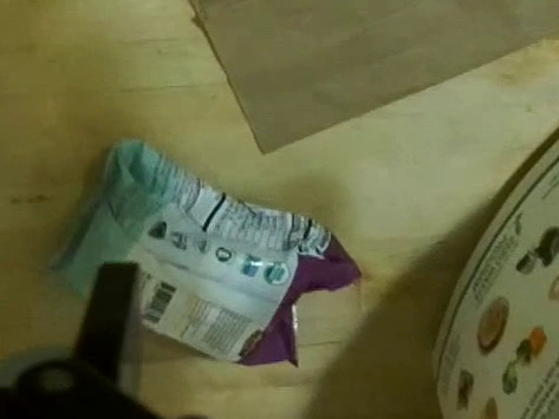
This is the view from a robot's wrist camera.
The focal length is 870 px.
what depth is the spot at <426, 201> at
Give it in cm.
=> About 45.9 centimetres
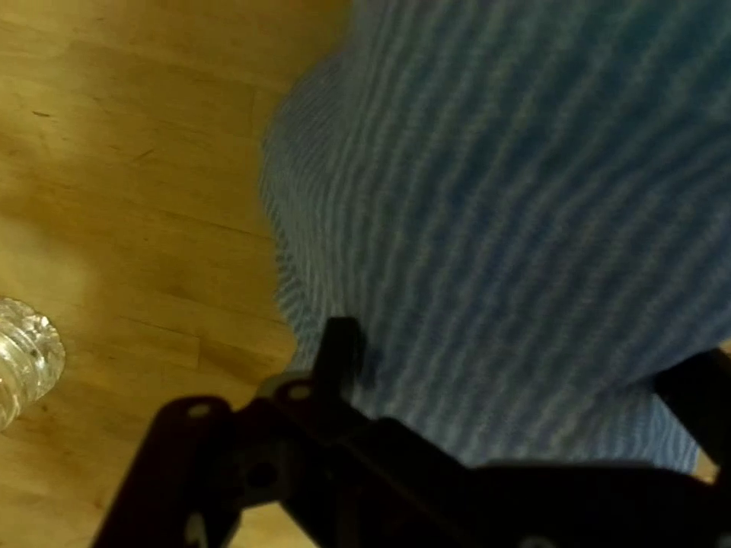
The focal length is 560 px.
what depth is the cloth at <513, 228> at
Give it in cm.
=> About 12.9 centimetres
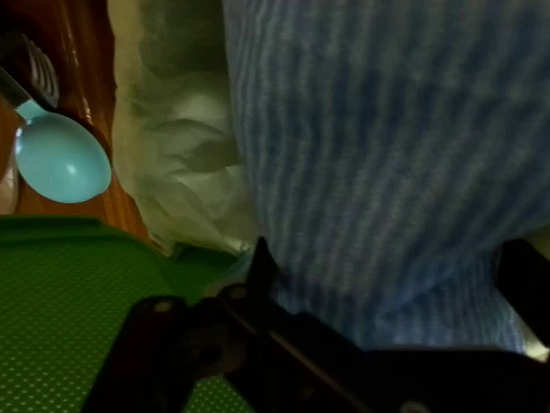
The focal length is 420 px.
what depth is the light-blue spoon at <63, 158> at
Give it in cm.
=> About 32.3 centimetres
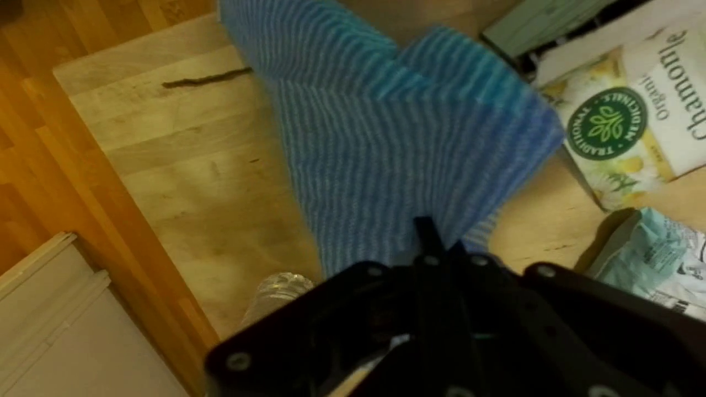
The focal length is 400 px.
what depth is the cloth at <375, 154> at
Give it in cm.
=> About 16.8 centimetres
